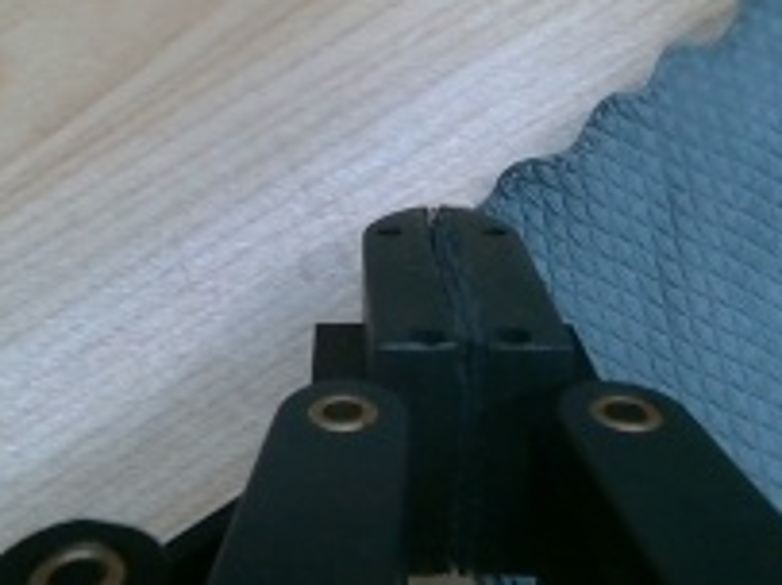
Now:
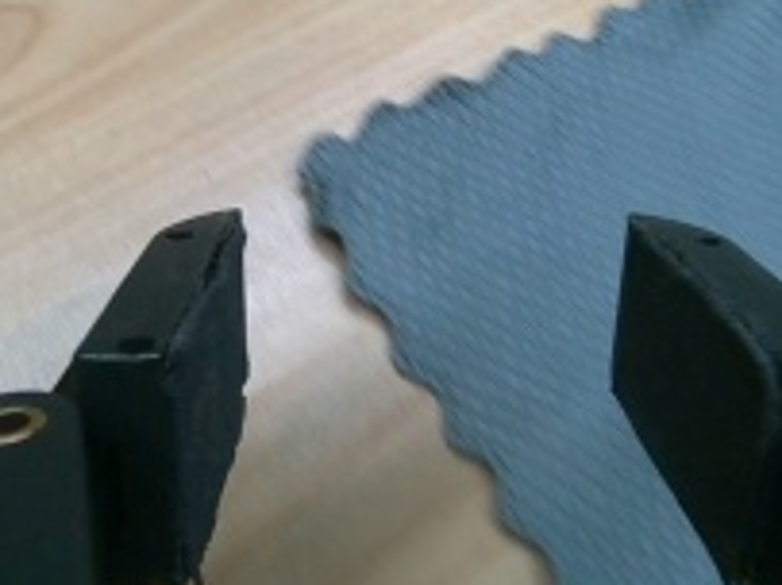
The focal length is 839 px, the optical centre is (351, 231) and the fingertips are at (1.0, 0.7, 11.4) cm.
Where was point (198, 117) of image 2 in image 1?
[174, 193]
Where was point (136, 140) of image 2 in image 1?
[101, 227]
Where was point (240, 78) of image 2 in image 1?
[225, 141]
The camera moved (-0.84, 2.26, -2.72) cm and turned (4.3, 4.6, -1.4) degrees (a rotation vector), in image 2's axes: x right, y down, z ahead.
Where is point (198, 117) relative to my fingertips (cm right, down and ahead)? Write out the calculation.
Same point in image 1: (174, 193)
Lens distortion: small
Without the rotation = (174, 193) rotated by (-4.3, -4.6, 1.4) degrees = (103, 251)
Disparity in y = 251 - 117 = 134 px
Pixels from centre = 251 - 231 = 20 px
Depth = (focal length * move down - pixels from centre * move ahead) / disparity = (839 * 2.26 - 20 * (-2.72)) / 134 = (1896.14 - (-54.4)) / 134 = 1950.54 / 134 = 14.6 cm
Right of the camera = (x - centre x) * depth / focal length = (198 - 351) * 14.6 / 839 = -2.7 cm
Down from the camera = (y - centre y) * depth / focal length = (117 - 231) * 14.6 / 839 = -2.0 cm
From the fingertips = (right, down, depth) - fingertips = (-2.7, -2.0, 14.6) - (1.0, 0.7, 11.4) = (-3.7, -2.7, 3.2) cm
Between the fingers? no
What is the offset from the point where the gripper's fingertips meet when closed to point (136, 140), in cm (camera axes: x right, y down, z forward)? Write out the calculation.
Same point in image 1: (101, 227)
Lens distortion: small
Without the rotation = (101, 227) rotated by (-4.3, -4.6, 1.4) degrees = (24, 284)
Disparity in y = 284 - 140 = 144 px
Pixels from centre = 284 - 231 = 53 px
Depth = (focal length * move down - pixels from centre * move ahead) / disparity = (839 * 2.26 - 53 * (-2.72)) / 144 = (1896.14 - (-144.16)) / 144 = 2040.3 / 144 = 14.2 cm
Right of the camera = (x - centre x) * depth / focal length = (136 - 351) * 14.2 / 839 = -3.6 cm
Down from the camera = (y - centre y) * depth / focal length = (140 - 231) * 14.2 / 839 = -1.5 cm
From the fingertips = (right, down, depth) - fingertips = (-3.6, -1.5, 14.2) - (1.0, 0.7, 11.4) = (-4.6, -2.2, 2.8) cm
Between the fingers? no
